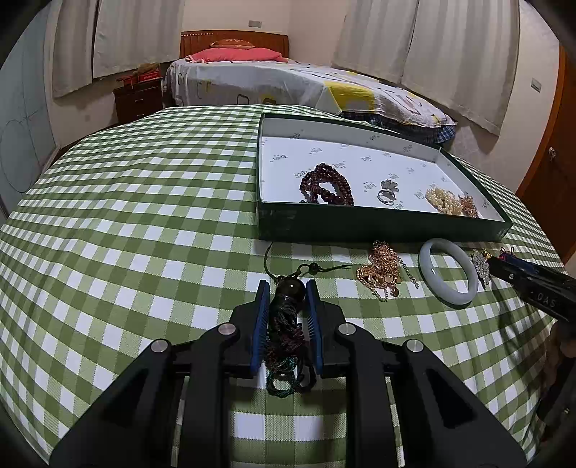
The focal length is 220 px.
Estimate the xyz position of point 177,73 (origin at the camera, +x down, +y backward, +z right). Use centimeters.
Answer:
(-133.9, -134.0, -93.5)

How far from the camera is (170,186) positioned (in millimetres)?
195

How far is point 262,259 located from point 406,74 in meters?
2.015

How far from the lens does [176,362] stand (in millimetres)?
63

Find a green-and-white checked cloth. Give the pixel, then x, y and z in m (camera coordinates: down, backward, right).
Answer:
(144,216), at (-0.014, -0.162, -0.124)

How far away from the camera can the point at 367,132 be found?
308mm

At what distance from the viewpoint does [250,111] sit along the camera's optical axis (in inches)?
15.12

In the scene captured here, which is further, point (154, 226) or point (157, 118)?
point (157, 118)

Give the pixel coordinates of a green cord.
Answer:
[286, 317]

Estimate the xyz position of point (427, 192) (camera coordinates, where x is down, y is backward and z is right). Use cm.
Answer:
(-5.0, -23.6, 17.6)

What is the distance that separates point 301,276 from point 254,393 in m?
0.079

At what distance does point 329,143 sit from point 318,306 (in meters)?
0.275

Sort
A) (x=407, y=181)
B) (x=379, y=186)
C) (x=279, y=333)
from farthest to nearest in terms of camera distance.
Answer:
1. (x=407, y=181)
2. (x=379, y=186)
3. (x=279, y=333)

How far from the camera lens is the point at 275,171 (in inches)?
9.02

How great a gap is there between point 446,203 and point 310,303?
0.746 ft

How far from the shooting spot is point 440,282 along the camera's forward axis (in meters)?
0.138

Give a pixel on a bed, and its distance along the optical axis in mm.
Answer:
(288, 79), 557 mm

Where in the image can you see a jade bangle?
(448, 272)

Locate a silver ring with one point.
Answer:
(387,193)

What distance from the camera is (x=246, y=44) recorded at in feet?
5.165

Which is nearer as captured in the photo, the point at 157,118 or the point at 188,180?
the point at 188,180

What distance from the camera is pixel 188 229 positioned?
0.522ft

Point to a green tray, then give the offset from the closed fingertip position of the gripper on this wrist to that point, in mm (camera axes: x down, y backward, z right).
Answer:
[378,225], offset (-40, -26, 68)
